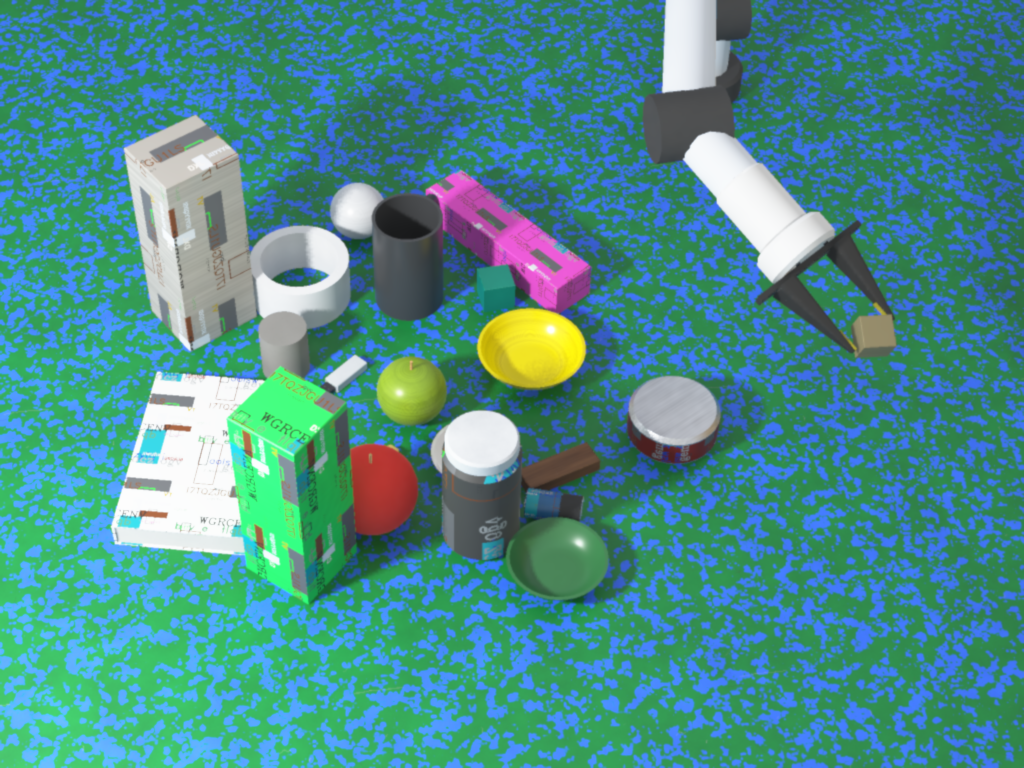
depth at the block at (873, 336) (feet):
5.4
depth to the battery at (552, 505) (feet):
5.4
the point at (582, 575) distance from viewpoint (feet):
5.3
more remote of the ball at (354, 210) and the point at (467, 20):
point at (467, 20)
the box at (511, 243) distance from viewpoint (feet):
6.1
